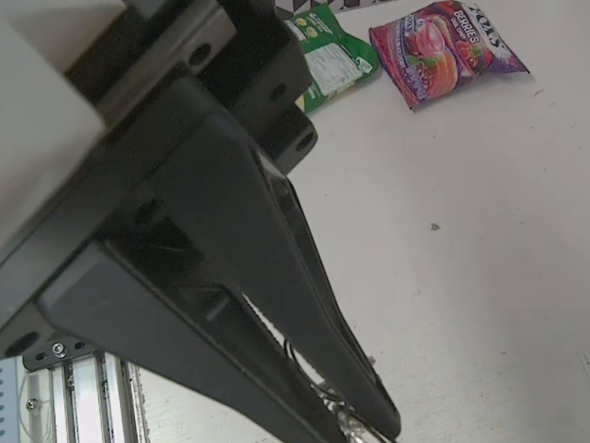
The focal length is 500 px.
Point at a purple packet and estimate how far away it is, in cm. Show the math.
Location: (438, 46)
Edges: (385, 68), (495, 32)
Span in pixels = sqrt((495 - 385)^2 + (68 - 32)^2) = 116 px
Real span ≈ 15.3 cm
Depth = focal length * real span / span in pixels = 500 * 15.3 / 116 = 65.9 cm
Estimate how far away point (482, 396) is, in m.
0.465
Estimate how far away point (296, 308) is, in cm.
11.4
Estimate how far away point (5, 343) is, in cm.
11.0
